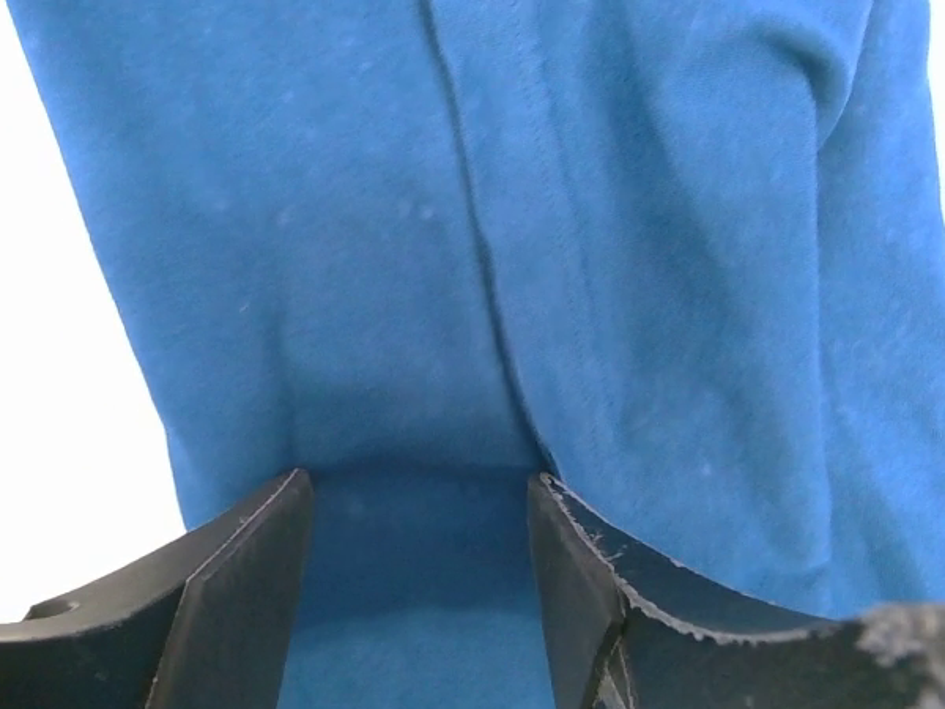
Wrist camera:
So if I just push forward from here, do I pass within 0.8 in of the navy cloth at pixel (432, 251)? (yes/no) No
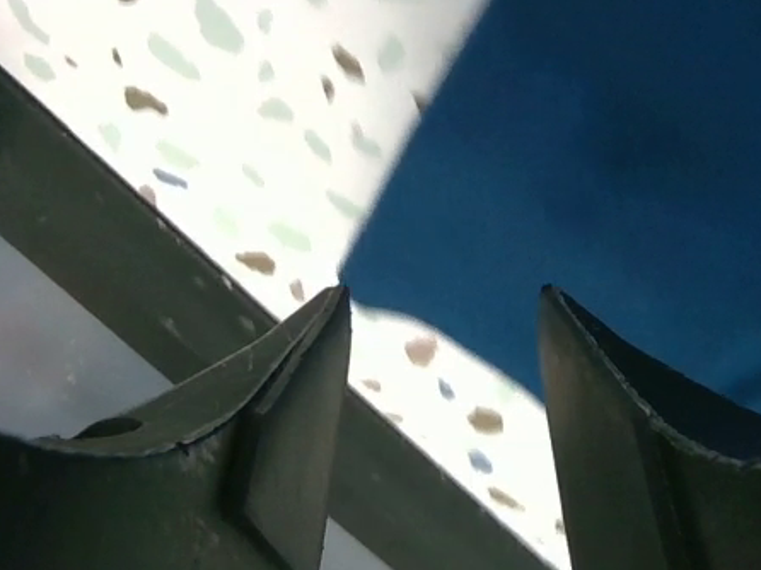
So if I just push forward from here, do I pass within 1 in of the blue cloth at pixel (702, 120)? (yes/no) No
